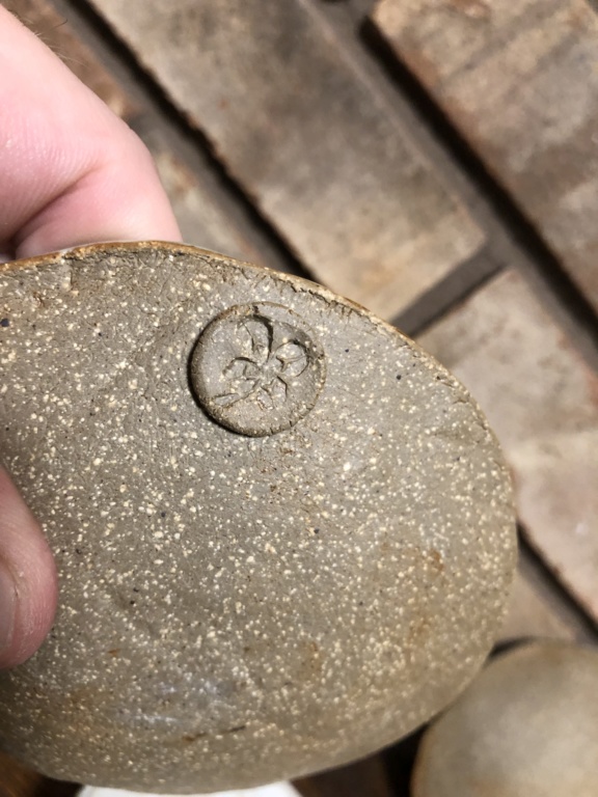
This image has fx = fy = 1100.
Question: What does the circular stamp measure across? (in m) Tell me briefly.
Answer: I'd say 0.015 metres.

